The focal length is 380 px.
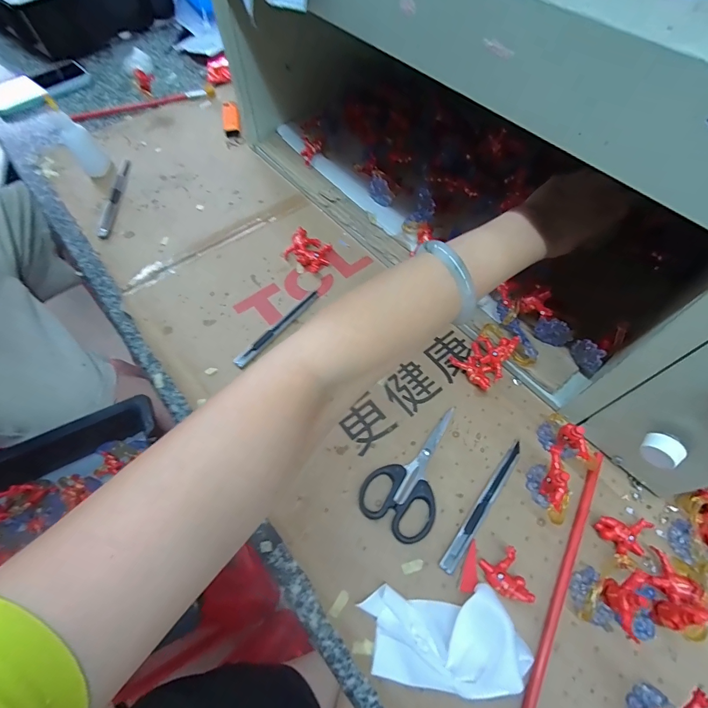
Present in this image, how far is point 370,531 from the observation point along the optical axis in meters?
0.321

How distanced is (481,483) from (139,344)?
1.270 feet

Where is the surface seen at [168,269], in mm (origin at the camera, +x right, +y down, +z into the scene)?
(-226, -103, 460)

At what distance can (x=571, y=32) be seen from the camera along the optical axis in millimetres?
200

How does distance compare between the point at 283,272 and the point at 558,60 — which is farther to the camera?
the point at 283,272

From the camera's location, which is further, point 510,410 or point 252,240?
point 252,240

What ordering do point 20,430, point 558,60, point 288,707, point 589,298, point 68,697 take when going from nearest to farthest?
point 68,697
point 558,60
point 288,707
point 589,298
point 20,430

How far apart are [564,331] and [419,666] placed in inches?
12.27

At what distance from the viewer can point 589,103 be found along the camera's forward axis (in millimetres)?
209

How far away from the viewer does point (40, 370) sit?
2.026 feet

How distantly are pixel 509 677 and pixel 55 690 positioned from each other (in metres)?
0.260

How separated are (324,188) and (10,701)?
0.525 metres

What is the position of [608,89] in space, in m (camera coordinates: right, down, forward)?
(0.135, -0.140, 0.201)

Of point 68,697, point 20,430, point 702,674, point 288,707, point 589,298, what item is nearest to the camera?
point 68,697

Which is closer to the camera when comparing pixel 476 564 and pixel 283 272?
pixel 476 564

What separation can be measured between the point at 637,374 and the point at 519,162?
322 mm

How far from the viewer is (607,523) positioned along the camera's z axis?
31.4 centimetres

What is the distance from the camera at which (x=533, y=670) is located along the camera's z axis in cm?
27.3

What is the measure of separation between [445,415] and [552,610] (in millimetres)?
171

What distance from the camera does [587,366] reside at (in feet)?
1.194

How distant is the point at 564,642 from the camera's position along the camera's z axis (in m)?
0.282

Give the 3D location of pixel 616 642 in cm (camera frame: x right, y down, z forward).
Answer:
(19.6, 21.6, 28.3)

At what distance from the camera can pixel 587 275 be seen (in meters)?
0.503
